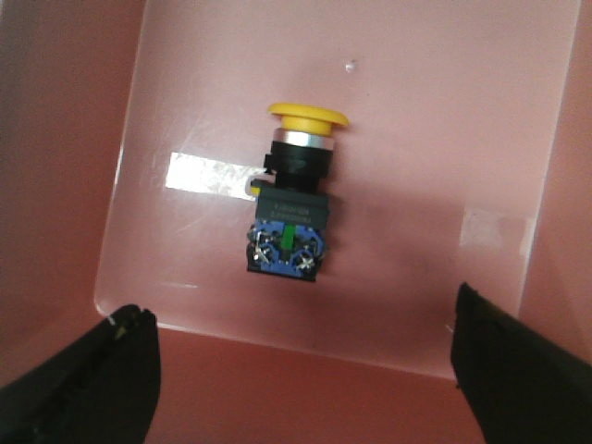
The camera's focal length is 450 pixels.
* **closer to viewer the point at (555,79) vs the point at (64,388):** The point at (64,388)
* **the point at (279,82) depth estimate:** 9.3 inches
* **the point at (427,271) camera distance:** 9.6 inches
* **spatial distance the point at (246,291) to the point at (427,271):** 3.8 inches
* **the point at (490,228) range from camera:** 9.6 inches
* **depth to the point at (246,291):** 9.3 inches
